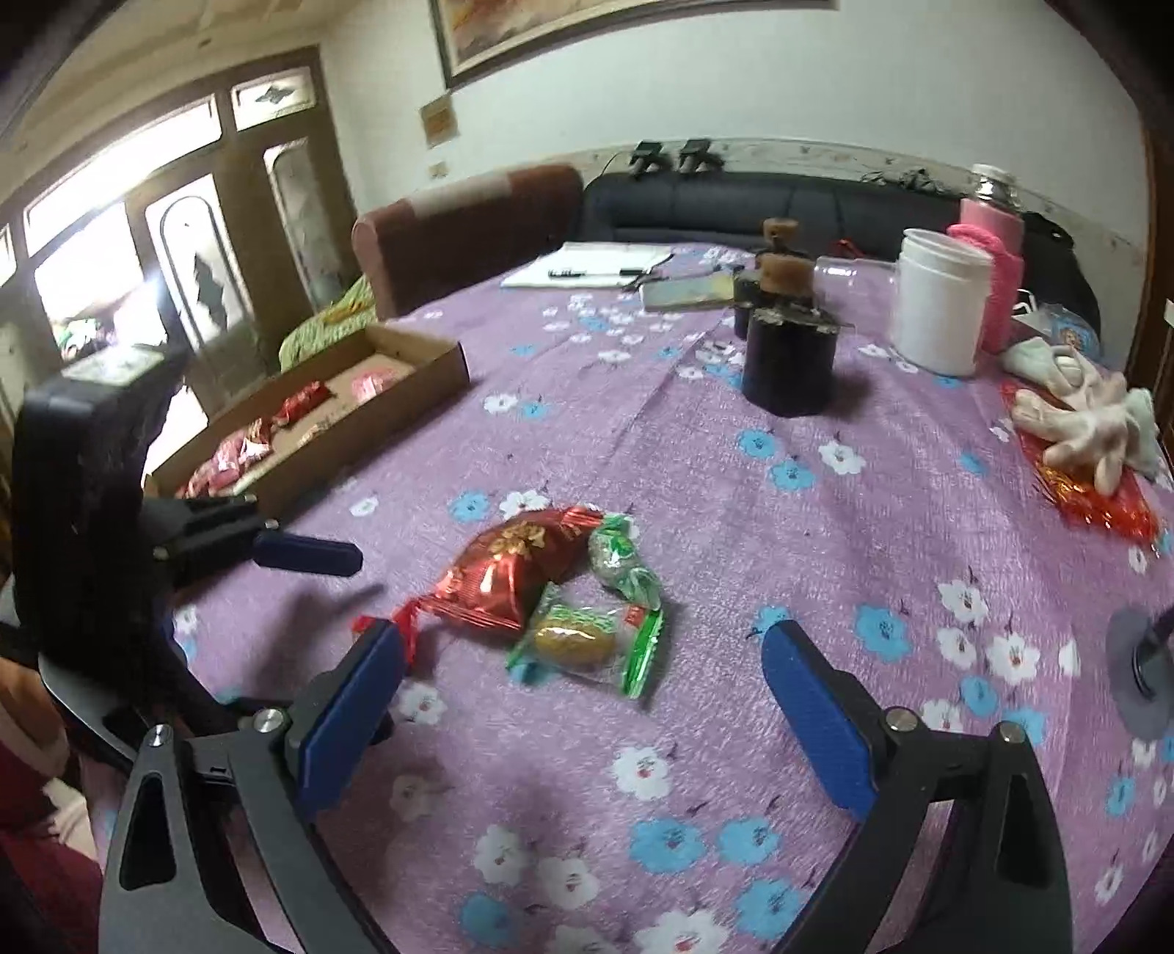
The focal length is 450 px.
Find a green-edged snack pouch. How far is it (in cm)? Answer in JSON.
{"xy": [617, 568], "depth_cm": 17.7}
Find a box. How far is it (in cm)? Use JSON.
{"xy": [434, 365], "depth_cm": 31.7}
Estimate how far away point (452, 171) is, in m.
1.992
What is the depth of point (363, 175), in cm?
239.8
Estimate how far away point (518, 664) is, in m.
0.163
